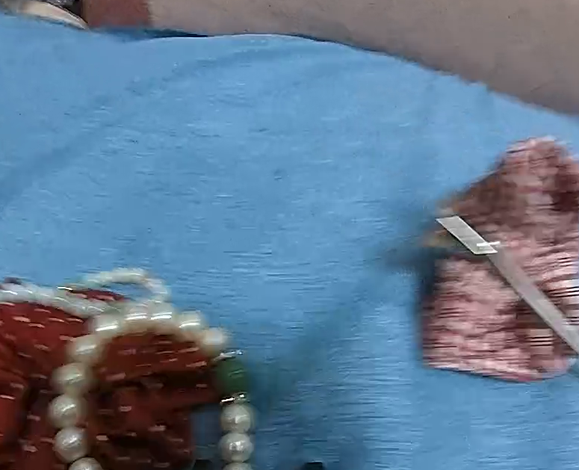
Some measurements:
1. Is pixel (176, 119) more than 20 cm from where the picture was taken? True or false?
True
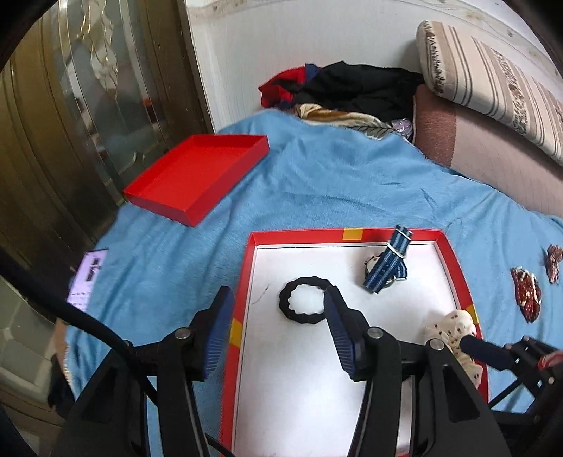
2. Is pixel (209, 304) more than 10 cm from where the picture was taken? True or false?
True
